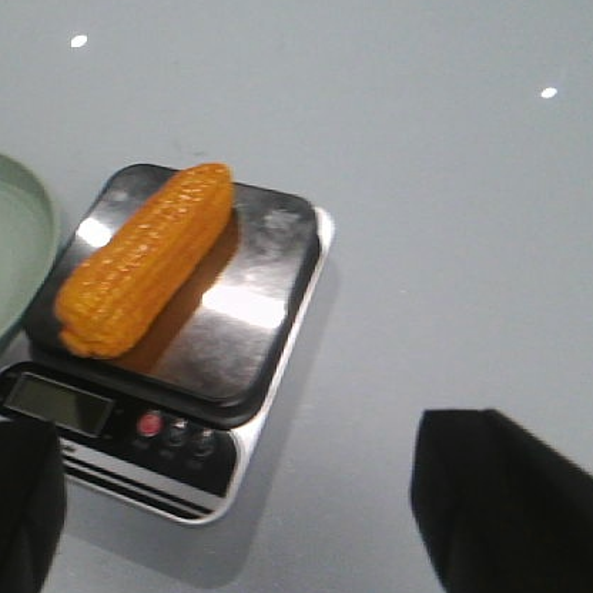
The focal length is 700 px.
Looking at the corn seen at (x=114, y=295), how wide is it (mm)? No need to be exact.
Answer:
42 millimetres
Longest side of the corn seen at (x=114, y=295) — how long (mm)? No need to be exact.
Answer:
127 millimetres
